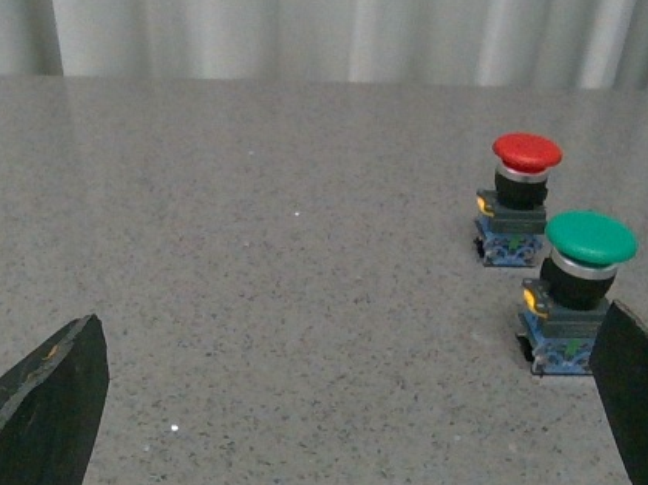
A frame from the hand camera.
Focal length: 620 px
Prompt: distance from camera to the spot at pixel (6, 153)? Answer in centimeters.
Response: around 49.4 cm

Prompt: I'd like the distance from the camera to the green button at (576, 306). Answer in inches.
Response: around 11.5 in

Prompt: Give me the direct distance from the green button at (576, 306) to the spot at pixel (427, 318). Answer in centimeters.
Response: around 8.0 cm

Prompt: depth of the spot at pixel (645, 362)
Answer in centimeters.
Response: around 9.1 cm

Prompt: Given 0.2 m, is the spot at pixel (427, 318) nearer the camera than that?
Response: no

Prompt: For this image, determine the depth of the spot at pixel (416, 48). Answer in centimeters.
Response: around 67.1 cm

